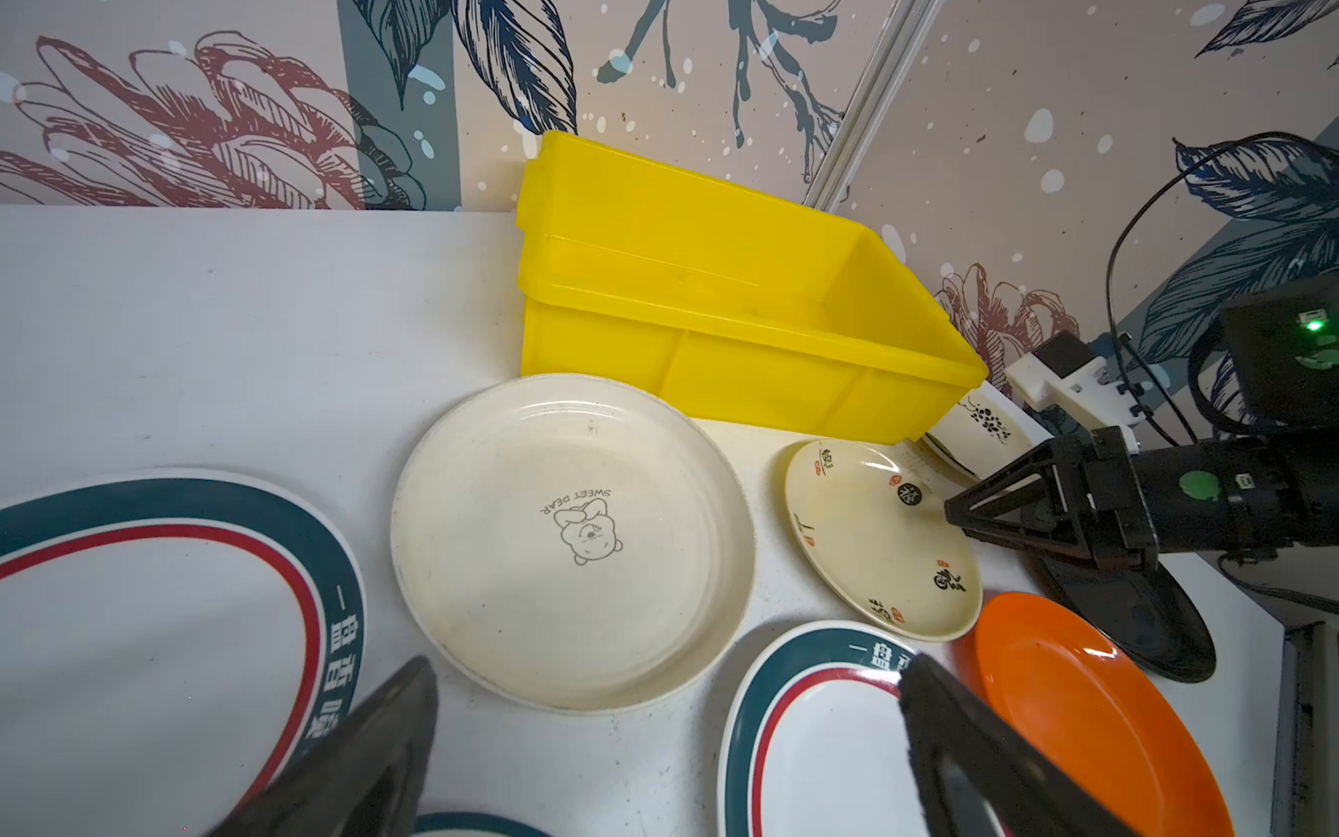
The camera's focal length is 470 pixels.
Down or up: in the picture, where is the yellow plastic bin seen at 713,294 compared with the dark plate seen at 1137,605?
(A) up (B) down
(A) up
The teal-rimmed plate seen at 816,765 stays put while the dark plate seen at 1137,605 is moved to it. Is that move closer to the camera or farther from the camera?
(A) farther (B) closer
(B) closer
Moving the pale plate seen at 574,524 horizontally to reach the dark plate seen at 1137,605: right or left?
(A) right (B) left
(A) right
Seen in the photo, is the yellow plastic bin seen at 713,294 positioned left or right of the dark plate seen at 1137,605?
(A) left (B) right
(A) left
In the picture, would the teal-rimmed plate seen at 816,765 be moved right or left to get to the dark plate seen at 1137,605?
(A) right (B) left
(A) right
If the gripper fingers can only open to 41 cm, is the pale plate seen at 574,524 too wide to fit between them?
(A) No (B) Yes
(A) No
